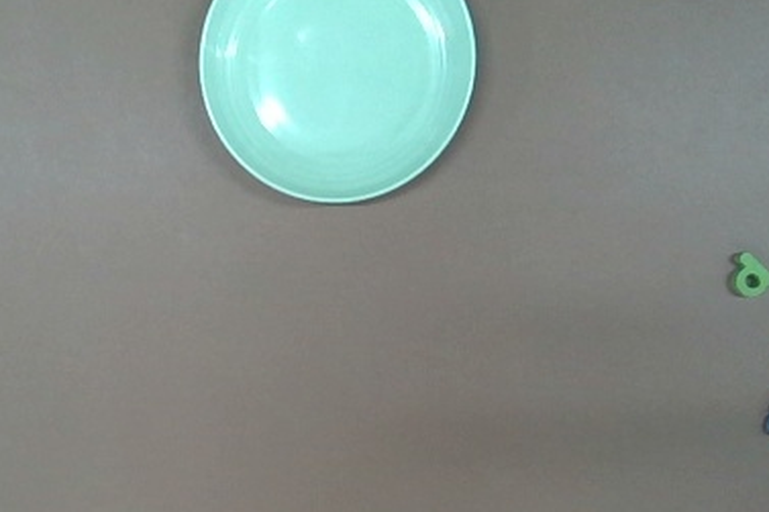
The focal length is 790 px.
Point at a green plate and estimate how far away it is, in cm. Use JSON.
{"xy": [339, 45], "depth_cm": 59.1}
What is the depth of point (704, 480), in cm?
63.4
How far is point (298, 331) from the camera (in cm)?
63.2
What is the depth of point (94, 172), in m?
0.62
